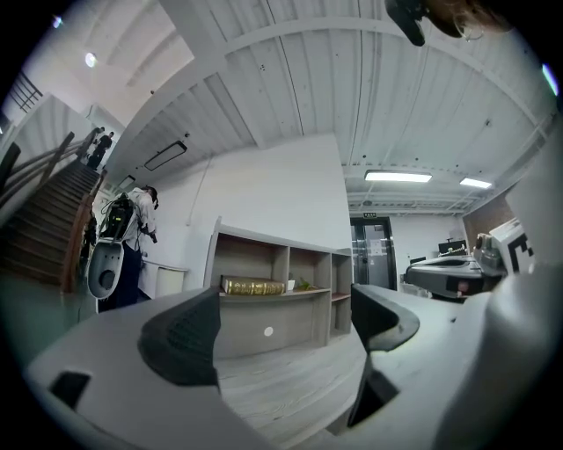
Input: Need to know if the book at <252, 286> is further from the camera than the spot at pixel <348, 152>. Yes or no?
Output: No.
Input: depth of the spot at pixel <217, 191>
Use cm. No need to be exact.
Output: It's about 160 cm away.
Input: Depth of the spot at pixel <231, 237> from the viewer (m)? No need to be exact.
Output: About 0.50 m from the camera.
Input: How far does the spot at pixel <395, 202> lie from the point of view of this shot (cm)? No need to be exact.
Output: Its depth is about 292 cm.
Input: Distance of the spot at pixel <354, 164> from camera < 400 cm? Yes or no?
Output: Yes.
